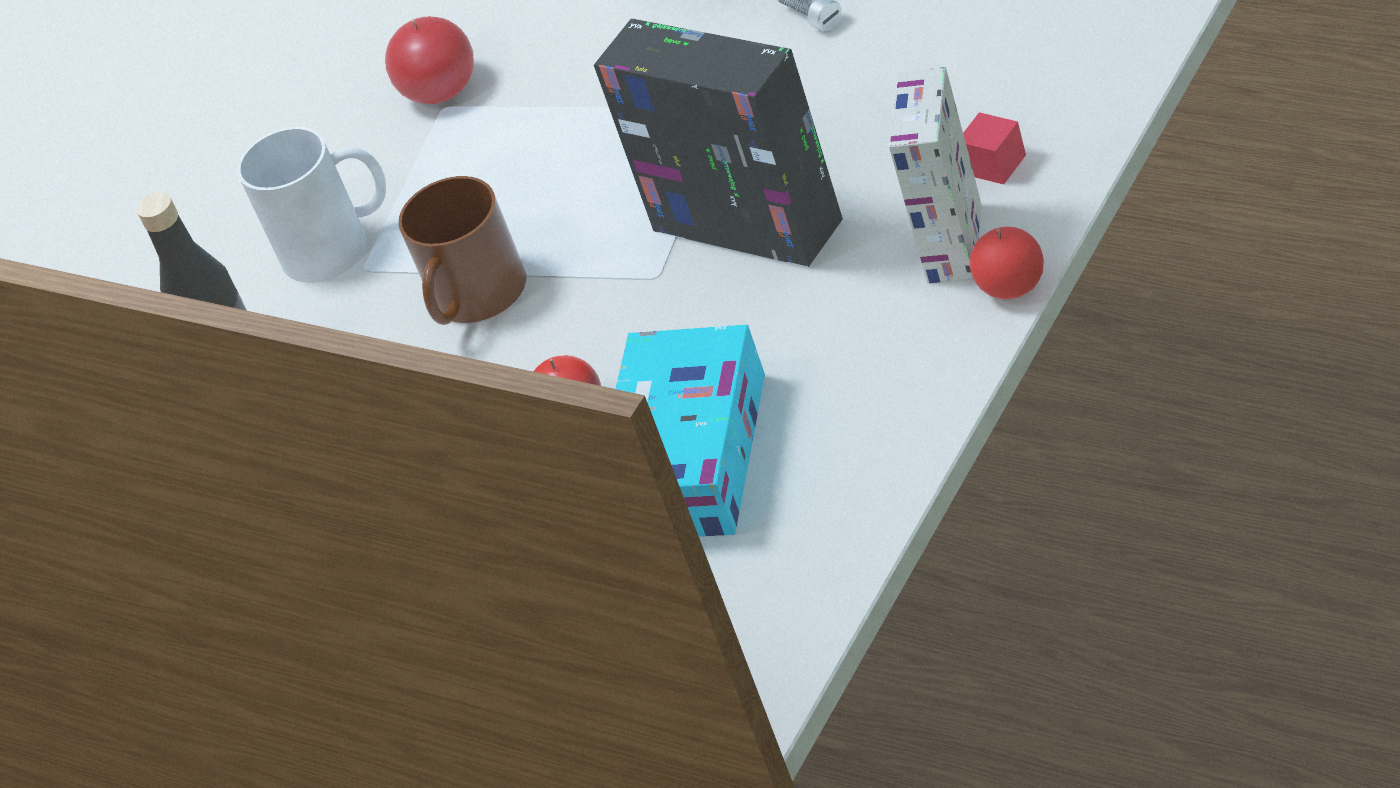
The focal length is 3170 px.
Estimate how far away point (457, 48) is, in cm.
292.7
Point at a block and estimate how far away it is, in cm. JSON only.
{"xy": [994, 147], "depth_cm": 267.4}
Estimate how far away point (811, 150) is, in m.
2.644
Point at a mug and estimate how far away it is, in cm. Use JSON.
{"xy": [462, 250], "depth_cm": 268.6}
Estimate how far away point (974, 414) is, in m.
2.519
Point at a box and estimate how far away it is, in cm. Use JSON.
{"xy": [935, 174], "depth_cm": 254.4}
